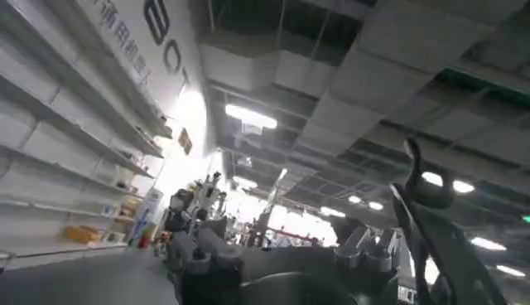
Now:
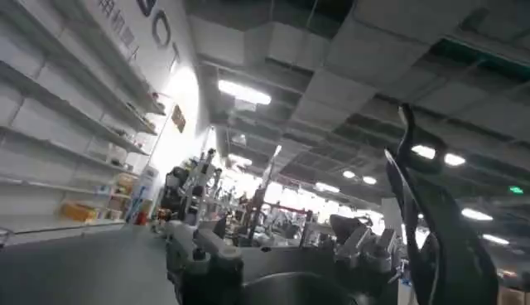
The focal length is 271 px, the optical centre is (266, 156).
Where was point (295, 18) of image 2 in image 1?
[301, 47]
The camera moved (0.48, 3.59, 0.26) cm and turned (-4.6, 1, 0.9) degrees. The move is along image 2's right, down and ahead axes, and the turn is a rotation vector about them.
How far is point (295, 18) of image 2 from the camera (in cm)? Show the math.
Match in image 1: (301, 47)
Lens distortion: small
Corrected for the turn = (301, 47) rotated by (4.6, -1, -0.9) degrees = (295, 21)
Shift in y = 21 − 18 = 3 px, too small to triangulate
Depth by eye ≈ 323.4 cm
